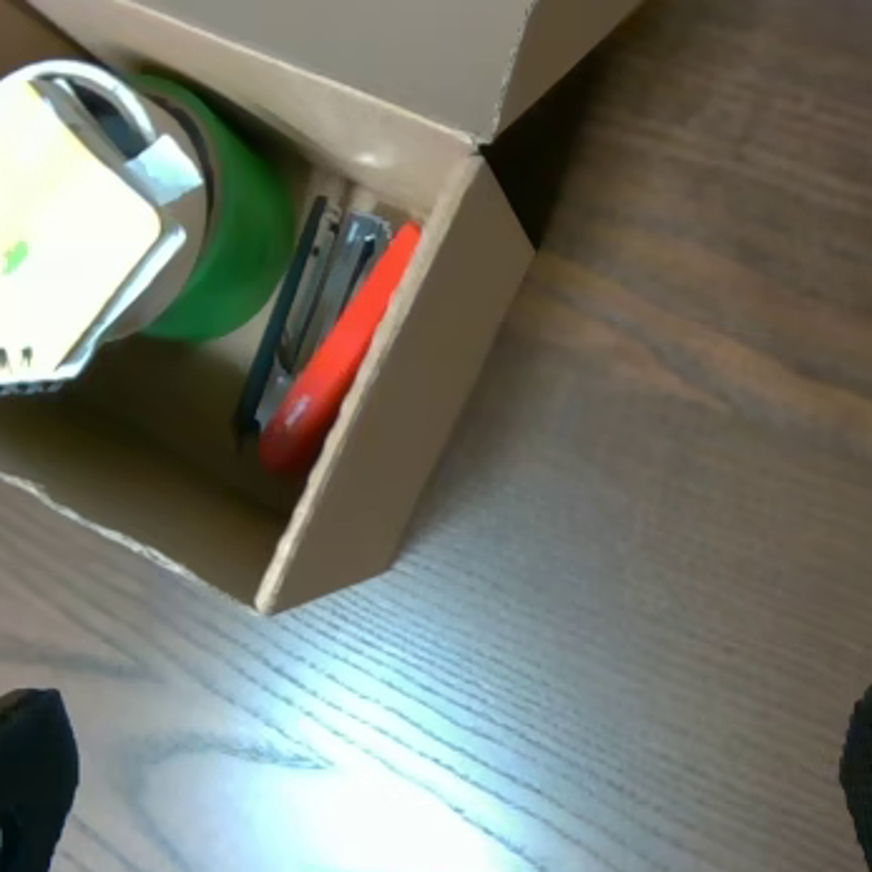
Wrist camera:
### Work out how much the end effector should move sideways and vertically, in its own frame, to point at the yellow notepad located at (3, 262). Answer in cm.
12.5 centimeters left / 2.5 centimeters up

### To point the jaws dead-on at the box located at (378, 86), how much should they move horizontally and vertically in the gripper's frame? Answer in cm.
2.0 centimeters left / 6.9 centimeters up

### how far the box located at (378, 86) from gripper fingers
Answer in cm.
17.1 centimeters

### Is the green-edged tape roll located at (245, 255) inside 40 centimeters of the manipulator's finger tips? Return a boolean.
True

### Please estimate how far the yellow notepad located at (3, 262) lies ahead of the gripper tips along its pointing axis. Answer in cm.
15.2 centimeters

